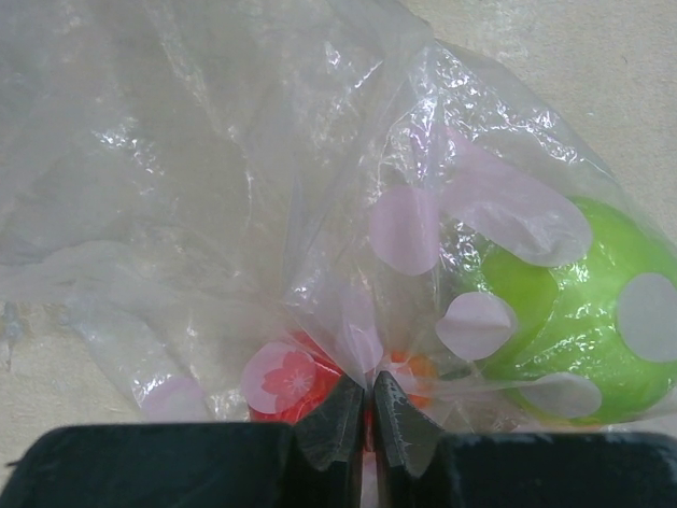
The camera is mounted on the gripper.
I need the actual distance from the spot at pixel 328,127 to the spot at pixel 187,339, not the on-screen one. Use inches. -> 4.4 in
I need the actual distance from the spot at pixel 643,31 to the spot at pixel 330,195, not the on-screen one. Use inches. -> 6.3 in
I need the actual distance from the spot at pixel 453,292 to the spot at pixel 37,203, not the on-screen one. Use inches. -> 7.2 in
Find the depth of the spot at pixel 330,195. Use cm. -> 19.7 cm
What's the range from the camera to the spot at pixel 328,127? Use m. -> 0.199 m
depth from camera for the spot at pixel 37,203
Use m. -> 0.211 m
